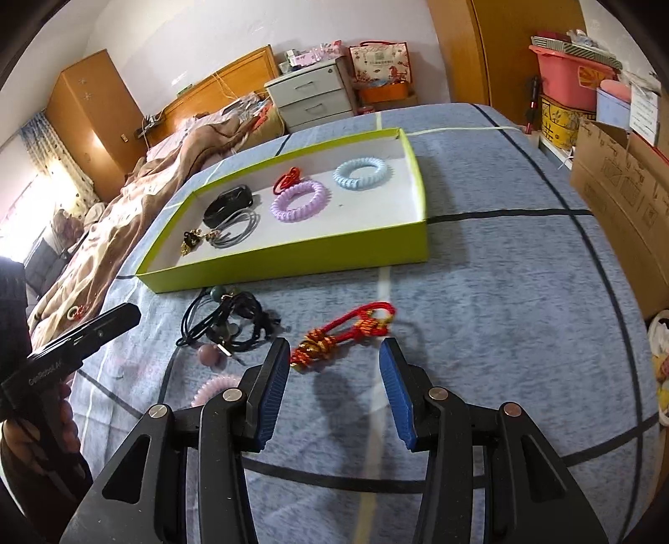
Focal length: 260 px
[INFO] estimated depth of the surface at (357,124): 32.4 centimetres
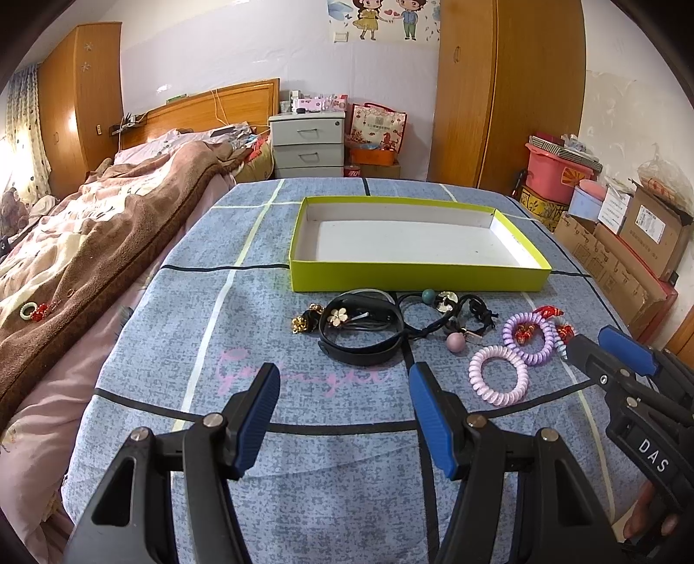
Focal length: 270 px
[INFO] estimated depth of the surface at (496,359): 18.5 centimetres
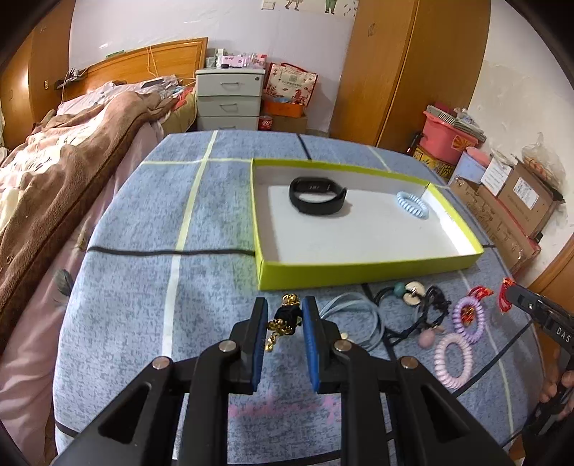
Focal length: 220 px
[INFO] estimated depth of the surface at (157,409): 4.1 centimetres
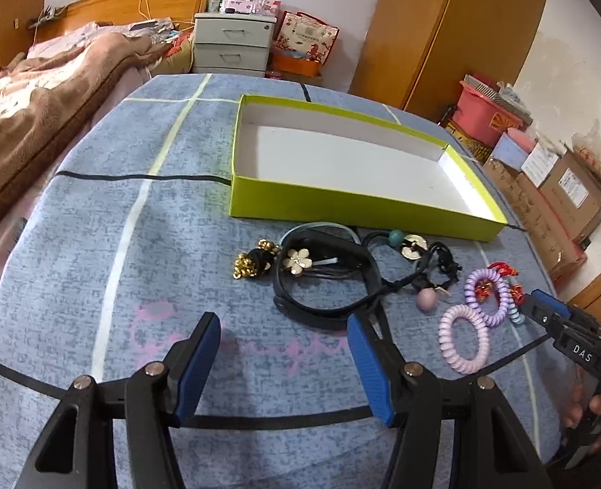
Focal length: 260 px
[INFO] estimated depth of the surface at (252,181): 14.9 centimetres
